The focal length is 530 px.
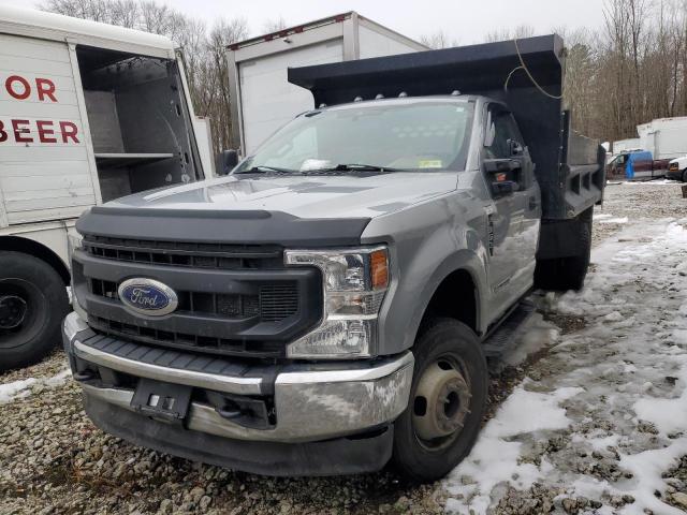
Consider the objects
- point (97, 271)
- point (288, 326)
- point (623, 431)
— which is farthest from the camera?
point (623, 431)

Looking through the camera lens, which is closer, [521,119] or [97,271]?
[97,271]

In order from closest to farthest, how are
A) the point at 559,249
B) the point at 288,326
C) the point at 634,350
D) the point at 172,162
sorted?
the point at 288,326 < the point at 634,350 < the point at 559,249 < the point at 172,162

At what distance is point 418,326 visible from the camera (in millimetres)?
2219

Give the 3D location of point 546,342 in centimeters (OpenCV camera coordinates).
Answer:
(172, 72, 450)

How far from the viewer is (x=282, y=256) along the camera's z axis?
6.59ft

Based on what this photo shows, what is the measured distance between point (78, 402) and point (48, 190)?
188cm

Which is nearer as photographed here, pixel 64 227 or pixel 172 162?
pixel 64 227

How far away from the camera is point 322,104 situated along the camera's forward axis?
5.33 m

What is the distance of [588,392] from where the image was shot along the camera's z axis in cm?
348

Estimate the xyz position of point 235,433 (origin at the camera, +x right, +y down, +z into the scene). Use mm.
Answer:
(-425, 696, 2100)

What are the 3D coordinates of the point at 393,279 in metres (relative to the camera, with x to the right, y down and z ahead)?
(0.19, 0.09, 2.08)

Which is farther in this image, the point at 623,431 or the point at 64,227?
the point at 64,227

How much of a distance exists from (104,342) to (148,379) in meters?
0.37

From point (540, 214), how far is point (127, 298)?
10.4 feet

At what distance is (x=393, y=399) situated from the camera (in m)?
2.06

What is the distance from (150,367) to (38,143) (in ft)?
10.4

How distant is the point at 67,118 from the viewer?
465 centimetres

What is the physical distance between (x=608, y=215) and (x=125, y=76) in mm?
11314

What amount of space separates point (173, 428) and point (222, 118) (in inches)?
1319

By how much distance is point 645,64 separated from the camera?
1521 inches

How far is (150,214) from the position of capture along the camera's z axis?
2.29 meters

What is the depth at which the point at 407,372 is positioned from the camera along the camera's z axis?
2.12 meters
